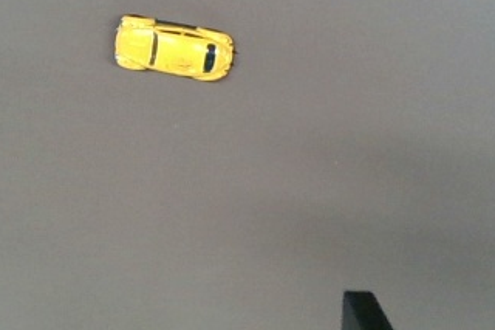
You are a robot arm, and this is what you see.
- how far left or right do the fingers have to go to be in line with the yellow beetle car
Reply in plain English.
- 3.6 centimeters to the left, approximately.
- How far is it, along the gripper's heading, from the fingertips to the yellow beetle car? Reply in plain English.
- Roughly 37.4 centimeters ahead of the tips.
